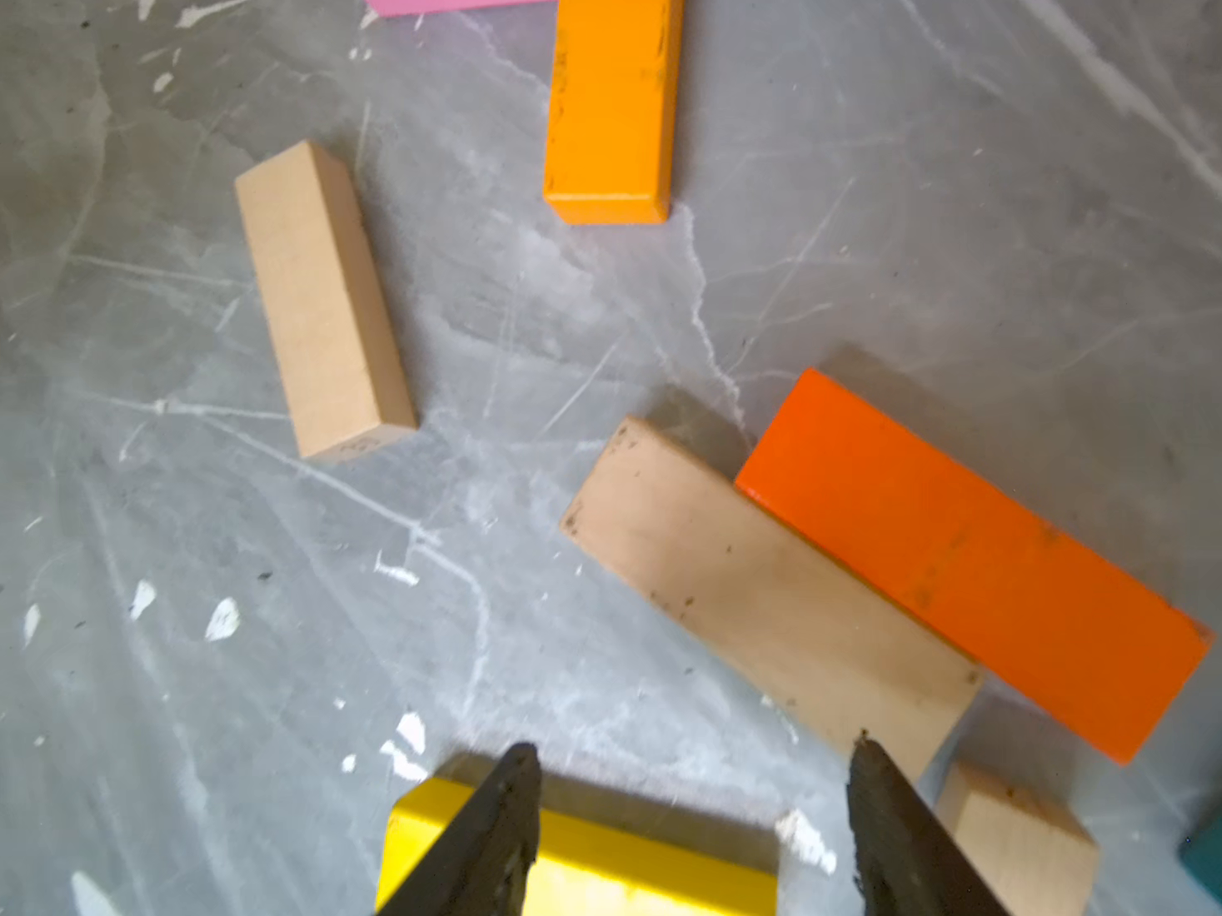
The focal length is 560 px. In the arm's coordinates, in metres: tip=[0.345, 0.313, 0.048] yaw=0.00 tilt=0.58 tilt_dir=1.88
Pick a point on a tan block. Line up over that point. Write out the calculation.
Tan block: at (765, 590)
Spot straight below the gripper: (720, 698)
Offset right in the picture ≈ 0.012 m
Offset up in the picture ≈ 0.026 m
Picture right, in the arm's axes = (cos(yaw), sin(yaw)) = (cos(0.00), sin(0.00)) = (1.000, 0.000)
Picture up, in the arm's axes = (-sin(yaw), cos(yaw)) = (0.000, 1.000)
Move = offset right · picture right + offset up · picture up = 0.012 · (1.000, 0.000) + 0.026 · (0.000, 1.000) = (0.012, 0.026) m
Target = tip + move = (0.345, 0.313) + (0.012, 0.026) = (0.357, 0.339) m
Distance to move = √(0.012² + 0.026²) = 0.029 m
Already lined up (within 0.02 m)? 0.029 ≥ 0.02, so no
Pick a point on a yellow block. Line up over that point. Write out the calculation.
Yellow block: at (585, 876)
Spot straight below the gripper: (720, 698)
Offset right in the picture ≈ -0.027 m
Offset up in the picture ≈ -0.032 m
Picture right, in the arm's axes = (cos(yaw), sin(yaw)) = (cos(0.00), sin(0.00)) = (1.000, 0.000)
Picture up, in the arm's axes = (-sin(yaw), cos(yaw)) = (0.000, 1.000)
Move = offset right · picture right + offset up · picture up = -0.027 · (1.000, 0.000) + (-0.032) · (0.000, 1.000) = (-0.027, -0.032) m
Target = tip + move = (0.345, 0.313) + (-0.027, -0.032) = (0.318, 0.281) m
Distance to move = √((-0.027)² + (-0.032)²) = 0.042 m
Already lined up (within 0.02 m)? 0.042 ≥ 0.02, so no
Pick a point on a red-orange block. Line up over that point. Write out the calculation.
Red-orange block: at (973, 556)
Spot straight below the gripper: (720, 698)
Offset right in the picture ≈ 0.053 m
Offset up in the picture ≈ 0.033 m
Picture right, in the arm's axes = (cos(yaw), sin(yaw)) = (cos(0.00), sin(0.00)) = (1.000, 0.000)
Picture up, in the arm's axes = (-sin(yaw), cos(yaw)) = (0.000, 1.000)
Move = offset right · picture right + offset up · picture up = 0.053 · (1.000, 0.000) + 0.033 · (0.000, 1.000) = (0.053, 0.033) m
Target = tip + move = (0.345, 0.313) + (0.053, 0.033) = (0.398, 0.346) m
Distance to move = √(0.053² + 0.033²) = 0.062 m
Already lined up (within 0.02 m)? 0.062 ≥ 0.02, so no
